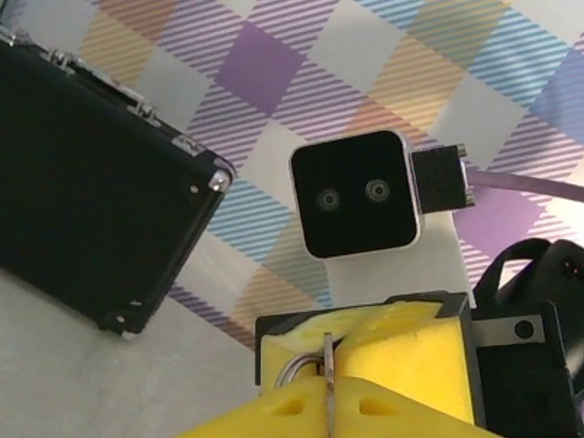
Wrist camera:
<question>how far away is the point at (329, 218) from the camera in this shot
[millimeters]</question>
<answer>It's roughly 202 millimeters from the lens.</answer>
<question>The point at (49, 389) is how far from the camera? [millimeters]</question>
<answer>About 505 millimeters.</answer>
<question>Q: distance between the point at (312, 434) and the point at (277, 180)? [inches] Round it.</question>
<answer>Just about 27 inches.</answer>
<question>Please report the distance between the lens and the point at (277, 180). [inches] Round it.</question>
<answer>Roughly 29 inches.</answer>
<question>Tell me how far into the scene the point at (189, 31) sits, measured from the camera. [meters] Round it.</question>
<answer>0.72 meters, roughly.</answer>
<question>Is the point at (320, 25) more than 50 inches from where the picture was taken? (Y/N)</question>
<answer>N.</answer>
